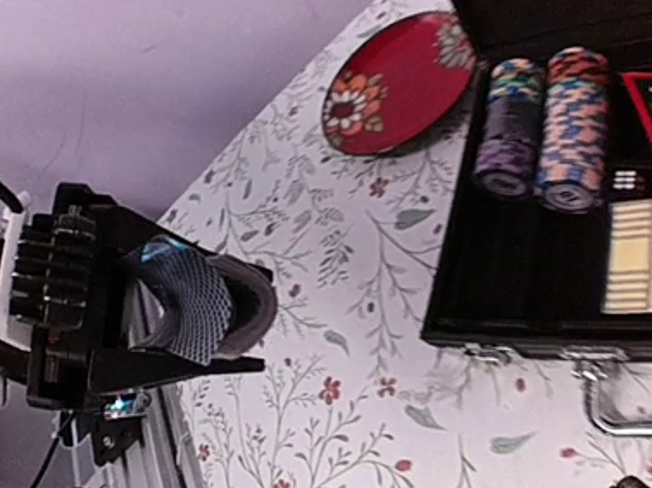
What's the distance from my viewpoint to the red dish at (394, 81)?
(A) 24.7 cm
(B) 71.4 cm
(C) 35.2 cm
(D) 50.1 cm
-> (D)
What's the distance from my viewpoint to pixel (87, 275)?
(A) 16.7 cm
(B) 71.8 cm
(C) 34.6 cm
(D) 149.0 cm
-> (A)
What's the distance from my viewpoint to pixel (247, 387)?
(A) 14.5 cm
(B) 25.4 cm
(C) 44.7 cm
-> (C)
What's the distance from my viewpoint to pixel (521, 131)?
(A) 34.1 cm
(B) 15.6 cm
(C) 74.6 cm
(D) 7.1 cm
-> (A)
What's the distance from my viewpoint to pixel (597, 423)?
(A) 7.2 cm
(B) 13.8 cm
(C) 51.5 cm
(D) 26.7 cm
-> (D)
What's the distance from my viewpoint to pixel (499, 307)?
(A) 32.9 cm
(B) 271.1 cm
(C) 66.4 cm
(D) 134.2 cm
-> (A)
